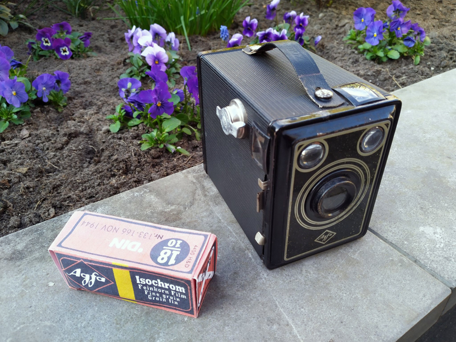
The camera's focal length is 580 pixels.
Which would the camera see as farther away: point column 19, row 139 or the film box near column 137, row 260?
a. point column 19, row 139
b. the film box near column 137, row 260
a. point column 19, row 139

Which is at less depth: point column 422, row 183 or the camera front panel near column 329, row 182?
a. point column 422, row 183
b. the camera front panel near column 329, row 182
b. the camera front panel near column 329, row 182

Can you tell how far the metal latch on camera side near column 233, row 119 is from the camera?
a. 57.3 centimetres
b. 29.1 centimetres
b. 29.1 centimetres

